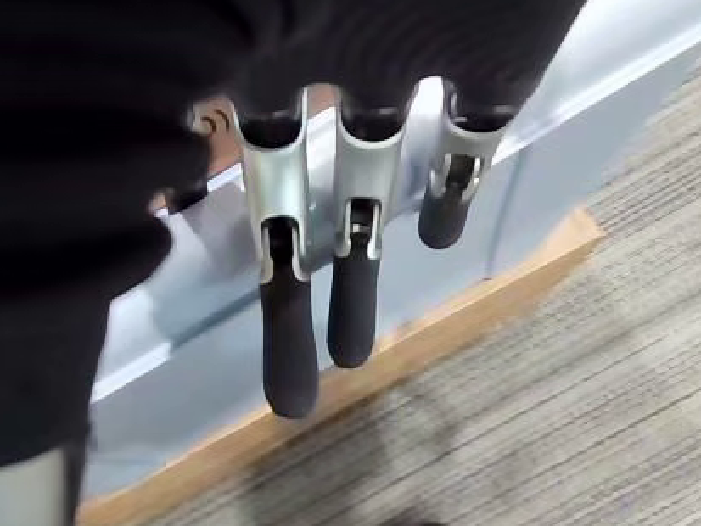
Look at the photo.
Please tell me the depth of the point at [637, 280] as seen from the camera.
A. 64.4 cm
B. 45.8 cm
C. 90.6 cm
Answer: A.
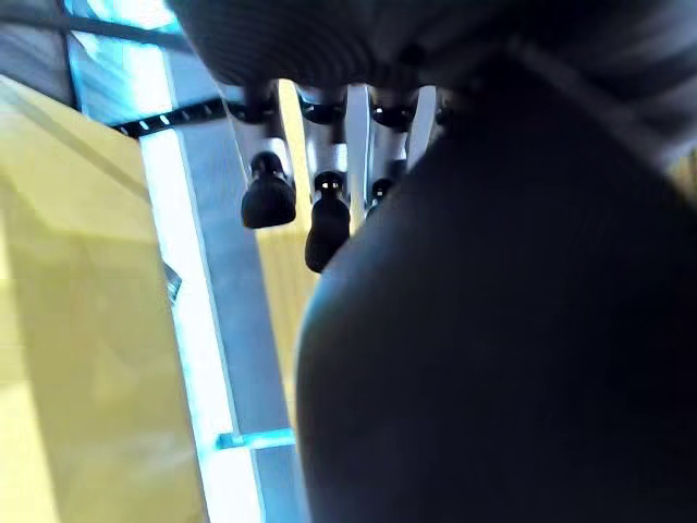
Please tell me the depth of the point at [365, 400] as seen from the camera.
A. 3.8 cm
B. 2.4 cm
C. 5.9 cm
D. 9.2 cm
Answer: C.
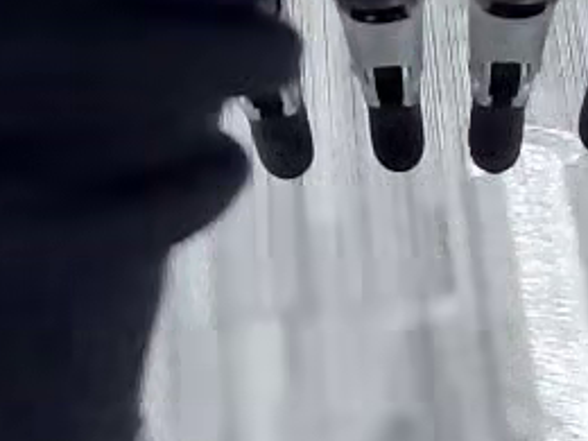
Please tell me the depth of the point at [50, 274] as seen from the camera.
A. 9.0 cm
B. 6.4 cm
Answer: B.
